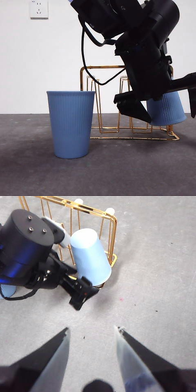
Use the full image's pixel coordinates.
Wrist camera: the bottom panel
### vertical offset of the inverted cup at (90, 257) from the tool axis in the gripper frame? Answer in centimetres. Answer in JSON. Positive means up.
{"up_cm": 0.9}

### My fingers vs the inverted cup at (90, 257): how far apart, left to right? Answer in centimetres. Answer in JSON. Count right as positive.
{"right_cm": -0.9}

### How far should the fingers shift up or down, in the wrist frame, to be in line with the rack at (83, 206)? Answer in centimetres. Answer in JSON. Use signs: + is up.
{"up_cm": 10.1}

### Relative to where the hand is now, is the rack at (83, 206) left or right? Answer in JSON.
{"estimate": "left"}

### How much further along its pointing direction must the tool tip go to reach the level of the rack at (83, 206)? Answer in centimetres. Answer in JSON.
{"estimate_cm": 29.6}

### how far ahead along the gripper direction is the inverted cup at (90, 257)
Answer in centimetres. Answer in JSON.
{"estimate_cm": 25.8}

